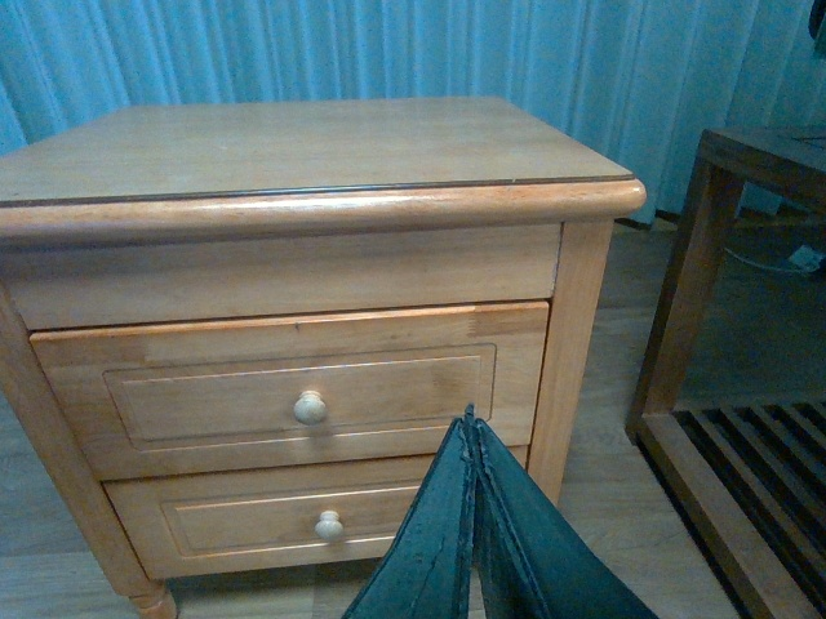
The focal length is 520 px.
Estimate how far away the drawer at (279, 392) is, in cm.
40.8
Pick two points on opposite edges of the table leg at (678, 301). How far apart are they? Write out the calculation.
Real size ≈ 6.0 cm
Endpoints: (659, 297), (703, 308)
Size in the image = √((703 - 659)² + (308 - 297)²) = 45 px
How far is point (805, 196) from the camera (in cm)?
49.8
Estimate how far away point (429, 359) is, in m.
0.40
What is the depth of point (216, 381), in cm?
39.1
